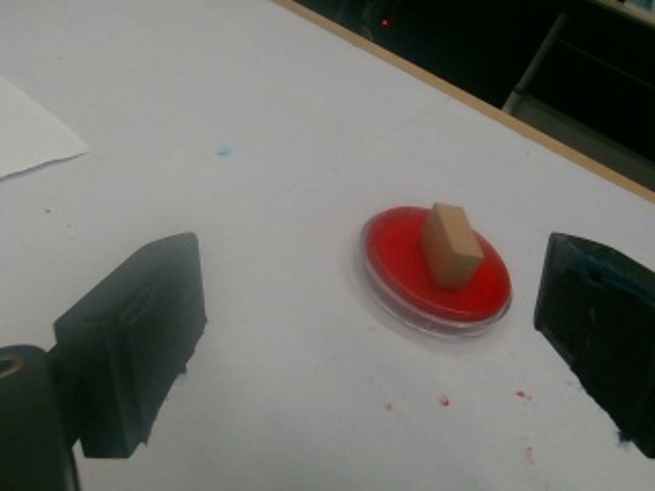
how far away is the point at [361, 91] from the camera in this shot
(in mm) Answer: 387 millimetres
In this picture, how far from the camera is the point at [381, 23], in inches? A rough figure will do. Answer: 77 inches
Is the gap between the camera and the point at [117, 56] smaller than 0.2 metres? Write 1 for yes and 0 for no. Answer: 0
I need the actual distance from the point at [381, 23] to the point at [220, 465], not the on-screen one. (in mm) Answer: 2105 millimetres
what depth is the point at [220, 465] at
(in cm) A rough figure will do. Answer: 14 centimetres
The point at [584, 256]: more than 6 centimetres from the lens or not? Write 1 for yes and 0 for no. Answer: 1
